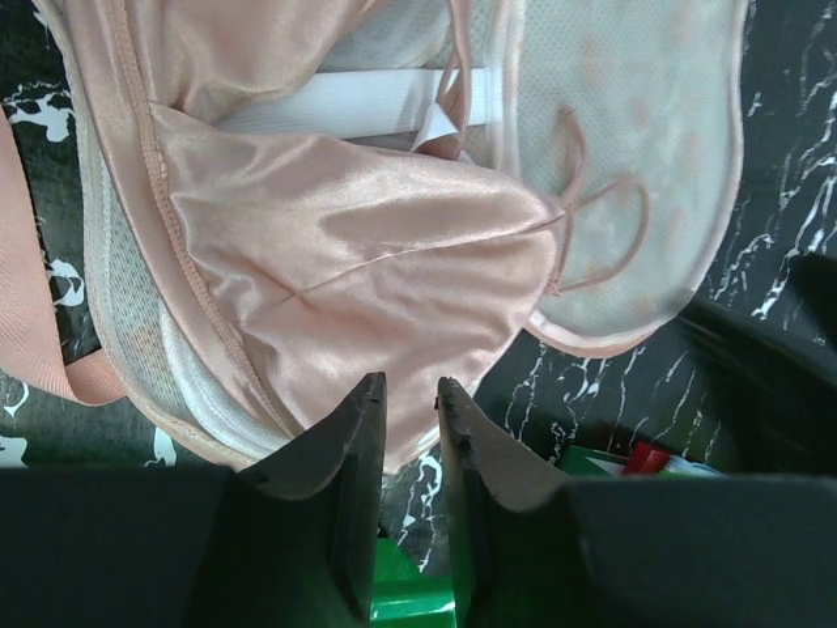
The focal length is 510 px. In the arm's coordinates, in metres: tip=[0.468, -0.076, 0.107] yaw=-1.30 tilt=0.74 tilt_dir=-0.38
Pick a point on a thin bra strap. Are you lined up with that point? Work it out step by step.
Thin bra strap: pixel (30, 346)
Going straight down, the gripper lands at: (343, 329)
Gap right in the image ≈ -0.104 m
Gap up in the image ≈ 0.001 m
Image right, in the arm's axes = (cos(yaw), sin(yaw)) = (cos(-1.30), sin(-1.30)) = (0.267, -0.964)
Image up, in the arm's axes = (-sin(yaw), cos(yaw)) = (0.964, 0.267)
Move = gap right * image right + gap up * image up = -0.104 * (0.267, -0.964) + 0.001 * (0.964, 0.267) = (-0.027, 0.101) m
Target = tip + move = (0.468, -0.076) + (-0.027, 0.101) = (0.441, 0.025) m
Distance to move = sqrt((-0.027)^2 + 0.101^2) = 0.105 m
Lined up (within 0.02 m)? 0.105 >= 0.02, so no
